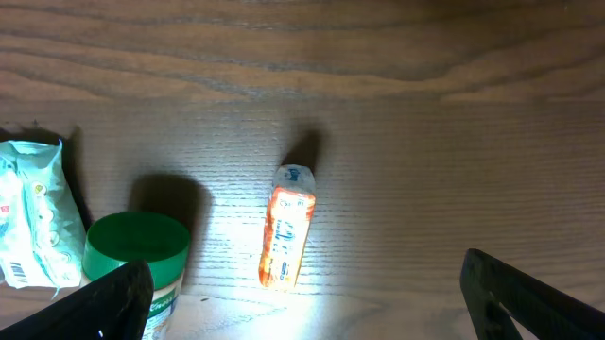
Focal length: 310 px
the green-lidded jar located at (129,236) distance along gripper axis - 0.097 m
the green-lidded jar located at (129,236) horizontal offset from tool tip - left by 0.117 m
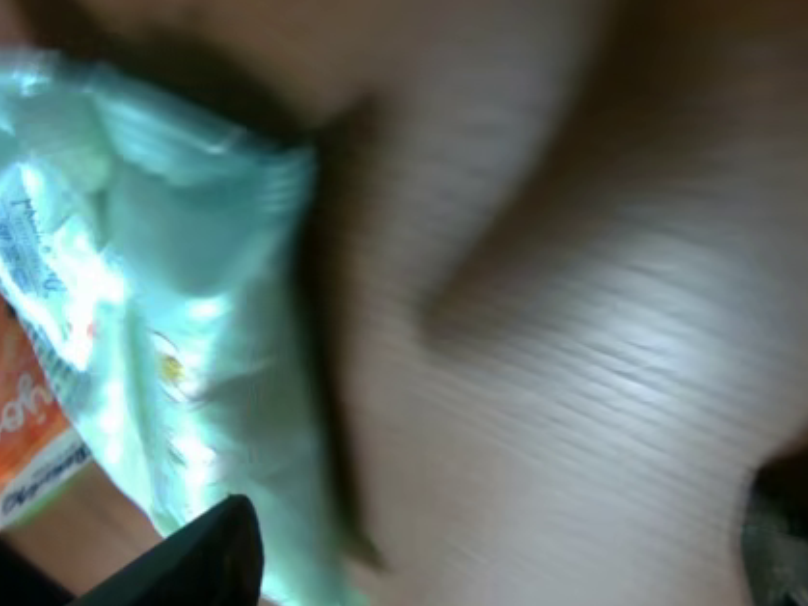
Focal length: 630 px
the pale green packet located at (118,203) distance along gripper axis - 0.020 m
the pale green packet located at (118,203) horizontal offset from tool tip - left by 0.055 m
